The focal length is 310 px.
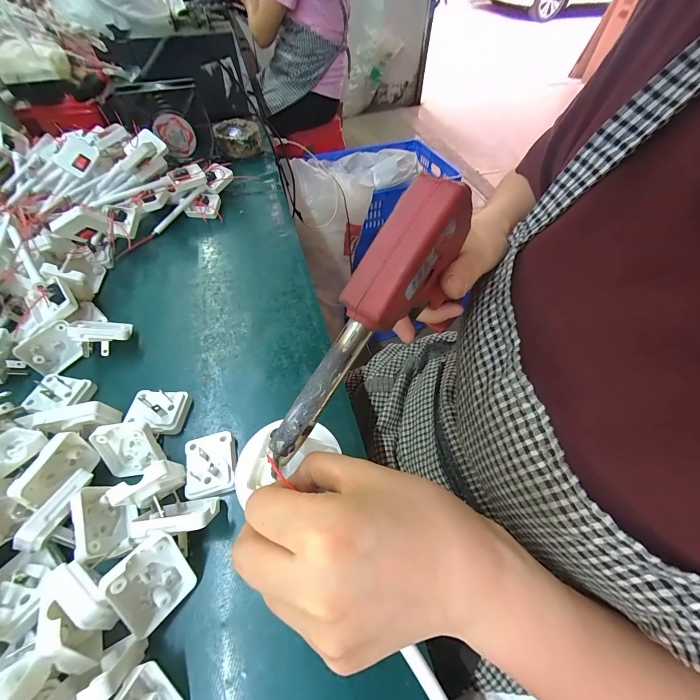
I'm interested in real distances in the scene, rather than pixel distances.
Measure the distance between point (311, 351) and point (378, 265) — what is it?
0.19m

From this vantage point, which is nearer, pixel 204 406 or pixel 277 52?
pixel 204 406

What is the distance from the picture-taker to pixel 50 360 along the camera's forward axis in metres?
0.31

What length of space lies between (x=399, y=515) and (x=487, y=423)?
9.1cm

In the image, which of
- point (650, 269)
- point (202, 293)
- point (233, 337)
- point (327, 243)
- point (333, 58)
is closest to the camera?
point (650, 269)

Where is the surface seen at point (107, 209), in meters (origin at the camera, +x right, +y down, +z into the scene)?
(-0.312, -0.181, 0.402)

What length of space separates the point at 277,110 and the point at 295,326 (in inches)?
50.12

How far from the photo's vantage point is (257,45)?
1.22 m

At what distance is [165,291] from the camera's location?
0.38m

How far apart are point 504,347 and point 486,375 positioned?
2.1 cm

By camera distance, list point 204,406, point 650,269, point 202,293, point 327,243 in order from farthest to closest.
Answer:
point 327,243 > point 202,293 > point 204,406 > point 650,269

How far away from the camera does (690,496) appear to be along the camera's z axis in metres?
0.11

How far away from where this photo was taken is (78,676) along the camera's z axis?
0.18 metres

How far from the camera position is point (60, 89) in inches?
22.16

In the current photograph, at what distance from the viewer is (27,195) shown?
0.42m

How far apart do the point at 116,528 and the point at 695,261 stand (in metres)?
0.37

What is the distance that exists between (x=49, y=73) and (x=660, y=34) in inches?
34.51

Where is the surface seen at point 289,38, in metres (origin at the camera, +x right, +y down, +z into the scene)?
(-0.226, -1.177, 1.176)

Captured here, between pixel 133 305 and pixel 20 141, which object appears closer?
pixel 133 305

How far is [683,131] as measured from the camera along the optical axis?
14.5 centimetres

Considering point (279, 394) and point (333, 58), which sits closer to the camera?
point (279, 394)

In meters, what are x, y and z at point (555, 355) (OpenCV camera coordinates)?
(0.107, 0.003, 0.161)

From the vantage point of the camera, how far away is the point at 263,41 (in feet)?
3.96
